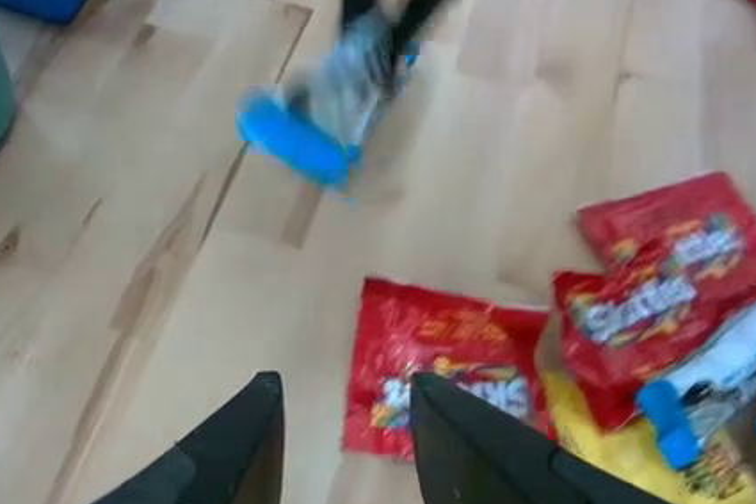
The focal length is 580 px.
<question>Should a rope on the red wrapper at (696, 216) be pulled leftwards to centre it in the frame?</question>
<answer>yes</answer>
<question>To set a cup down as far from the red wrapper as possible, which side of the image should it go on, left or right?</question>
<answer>left</answer>
